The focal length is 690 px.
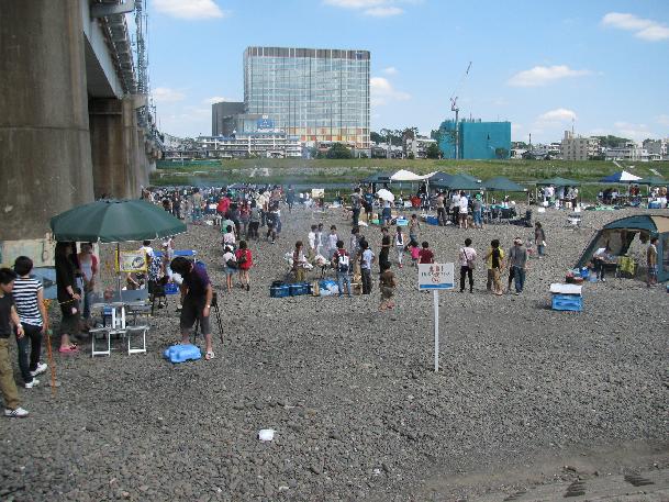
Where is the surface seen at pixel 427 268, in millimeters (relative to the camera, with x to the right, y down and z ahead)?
(1372, 258, 10087)

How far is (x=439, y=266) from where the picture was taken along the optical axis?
10017mm

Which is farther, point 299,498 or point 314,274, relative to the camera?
point 314,274

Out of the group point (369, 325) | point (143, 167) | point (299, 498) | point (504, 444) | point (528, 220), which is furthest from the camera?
point (143, 167)

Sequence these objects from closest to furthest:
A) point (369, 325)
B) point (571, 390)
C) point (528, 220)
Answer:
point (571, 390), point (369, 325), point (528, 220)

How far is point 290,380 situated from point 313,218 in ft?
80.2

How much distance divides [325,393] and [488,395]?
2.15 meters

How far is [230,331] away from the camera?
11874 mm

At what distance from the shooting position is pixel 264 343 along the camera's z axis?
11.0 m

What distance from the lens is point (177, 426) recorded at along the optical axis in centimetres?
765

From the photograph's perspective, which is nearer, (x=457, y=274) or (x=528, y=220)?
(x=457, y=274)

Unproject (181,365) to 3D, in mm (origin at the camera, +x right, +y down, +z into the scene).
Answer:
(-2145, 1604, 9639)

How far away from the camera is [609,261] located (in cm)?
2051

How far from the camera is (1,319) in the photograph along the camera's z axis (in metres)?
7.51

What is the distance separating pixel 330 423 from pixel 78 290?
505 centimetres

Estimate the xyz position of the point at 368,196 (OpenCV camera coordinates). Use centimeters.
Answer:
(197, -318, 3972)

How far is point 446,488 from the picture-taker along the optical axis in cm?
681

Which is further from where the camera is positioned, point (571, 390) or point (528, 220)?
point (528, 220)

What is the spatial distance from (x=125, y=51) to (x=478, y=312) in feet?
81.3

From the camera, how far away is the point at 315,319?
1310cm

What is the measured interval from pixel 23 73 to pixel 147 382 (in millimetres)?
8420

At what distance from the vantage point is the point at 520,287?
16879 mm

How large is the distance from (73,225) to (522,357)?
707 cm
